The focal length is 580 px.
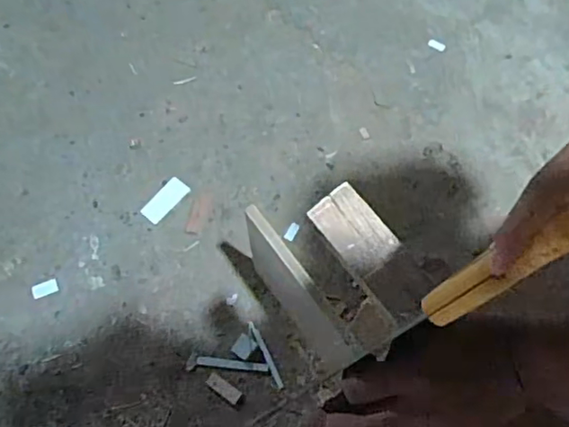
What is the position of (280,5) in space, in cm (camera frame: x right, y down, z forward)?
(-1.1, -51.6, 143.0)

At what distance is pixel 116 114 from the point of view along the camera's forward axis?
133.4cm

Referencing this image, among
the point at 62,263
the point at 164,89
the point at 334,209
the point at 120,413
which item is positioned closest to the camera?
the point at 334,209

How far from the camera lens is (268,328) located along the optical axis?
1.17 meters

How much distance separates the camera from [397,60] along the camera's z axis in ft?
4.59

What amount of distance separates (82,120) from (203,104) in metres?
0.28

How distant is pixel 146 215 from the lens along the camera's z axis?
1.24m

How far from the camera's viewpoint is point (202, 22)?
4.641 ft

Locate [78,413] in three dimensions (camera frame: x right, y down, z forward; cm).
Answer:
(-39.7, 38.5, 111.5)

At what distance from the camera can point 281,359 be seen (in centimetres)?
114.2

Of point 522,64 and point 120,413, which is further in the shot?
point 522,64

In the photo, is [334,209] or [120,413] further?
[120,413]

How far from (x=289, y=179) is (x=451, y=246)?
383 mm

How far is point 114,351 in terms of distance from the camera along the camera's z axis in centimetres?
115.7

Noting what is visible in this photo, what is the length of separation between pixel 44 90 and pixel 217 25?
0.44 metres

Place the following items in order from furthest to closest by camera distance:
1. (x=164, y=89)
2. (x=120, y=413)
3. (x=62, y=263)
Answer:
(x=164, y=89) → (x=62, y=263) → (x=120, y=413)

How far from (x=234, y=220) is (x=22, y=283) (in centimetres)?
45.8

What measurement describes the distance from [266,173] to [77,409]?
2.035 feet

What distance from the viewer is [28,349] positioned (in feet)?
3.81

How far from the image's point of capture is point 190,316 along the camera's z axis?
1.18 m

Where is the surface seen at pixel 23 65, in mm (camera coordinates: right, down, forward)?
(-616, -350, 1365)

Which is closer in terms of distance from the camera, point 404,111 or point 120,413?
point 120,413

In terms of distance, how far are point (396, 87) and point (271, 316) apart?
2.057 ft
